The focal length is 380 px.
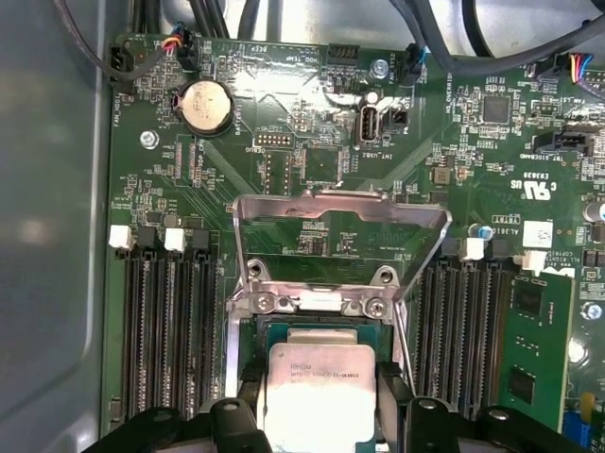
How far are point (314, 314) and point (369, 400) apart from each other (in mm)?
40

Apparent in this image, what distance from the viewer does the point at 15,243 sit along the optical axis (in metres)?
0.108

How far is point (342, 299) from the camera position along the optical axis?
15.6cm

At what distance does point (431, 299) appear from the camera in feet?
0.523

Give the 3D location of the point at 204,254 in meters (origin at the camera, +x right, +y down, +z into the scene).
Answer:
(-0.037, 0.009, 0.145)

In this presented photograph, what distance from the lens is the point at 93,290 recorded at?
0.151 m

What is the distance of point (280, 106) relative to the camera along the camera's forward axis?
157mm

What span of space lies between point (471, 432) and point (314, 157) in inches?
4.38

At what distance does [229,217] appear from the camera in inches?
6.21

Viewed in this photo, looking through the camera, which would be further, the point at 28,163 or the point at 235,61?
the point at 235,61

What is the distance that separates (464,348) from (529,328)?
0.092 ft

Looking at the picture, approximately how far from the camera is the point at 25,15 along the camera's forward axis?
0.350 feet

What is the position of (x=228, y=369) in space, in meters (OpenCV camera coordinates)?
(-0.030, 0.059, 0.158)

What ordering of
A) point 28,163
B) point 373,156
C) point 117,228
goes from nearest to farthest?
1. point 28,163
2. point 117,228
3. point 373,156

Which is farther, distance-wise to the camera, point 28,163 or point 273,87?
point 273,87

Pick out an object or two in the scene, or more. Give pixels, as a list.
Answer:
- cpu cover (339, 209)

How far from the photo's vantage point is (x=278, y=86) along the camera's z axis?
157 mm

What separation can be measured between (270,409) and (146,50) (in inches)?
6.09
